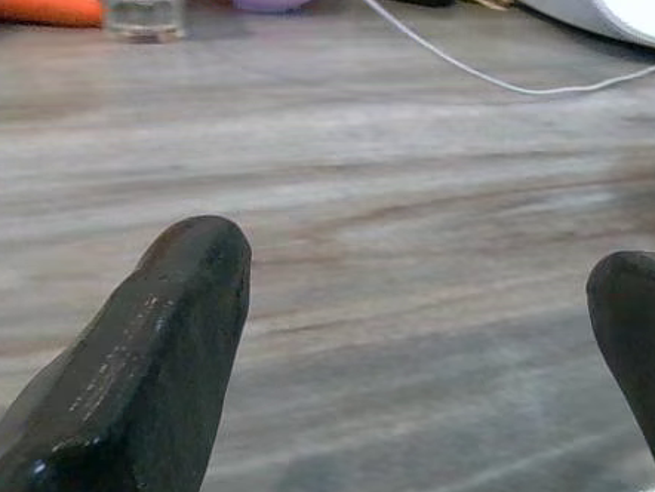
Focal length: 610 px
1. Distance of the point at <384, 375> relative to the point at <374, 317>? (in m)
About 0.027 m, straight-line.
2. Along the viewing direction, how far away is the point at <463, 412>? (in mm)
Somewhere near 177 mm.
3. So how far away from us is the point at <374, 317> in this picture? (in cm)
Close to 21.1 cm.
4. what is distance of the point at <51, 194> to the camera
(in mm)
Estimated at 273 mm.
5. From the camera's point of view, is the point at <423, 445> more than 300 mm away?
no
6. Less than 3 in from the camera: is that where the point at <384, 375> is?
no
